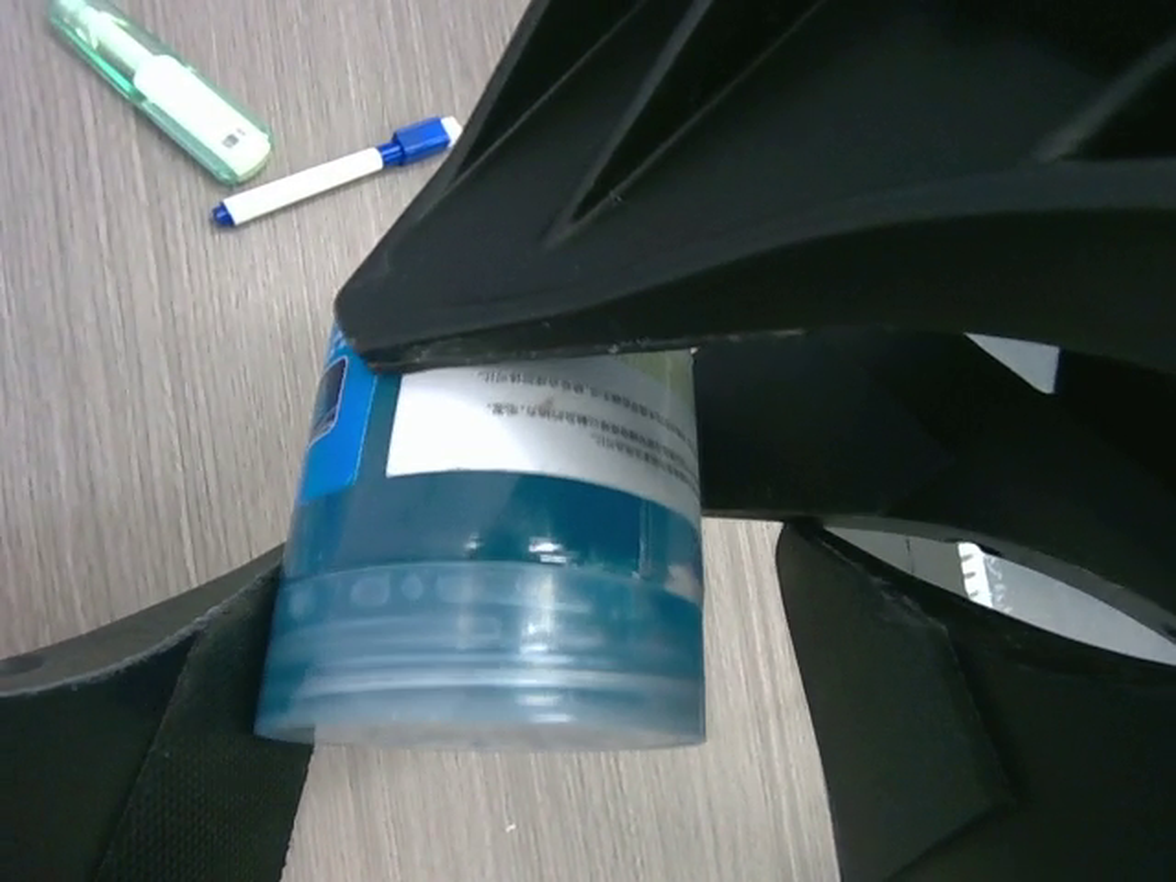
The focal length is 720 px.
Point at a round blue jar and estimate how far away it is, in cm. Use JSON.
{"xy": [497, 552], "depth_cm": 8.3}
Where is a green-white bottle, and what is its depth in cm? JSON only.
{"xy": [162, 89], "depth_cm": 26.7}
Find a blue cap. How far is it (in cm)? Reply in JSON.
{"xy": [421, 138], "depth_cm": 31.1}
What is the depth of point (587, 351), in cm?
8.2
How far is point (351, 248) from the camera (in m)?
0.304
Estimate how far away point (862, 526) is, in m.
0.131
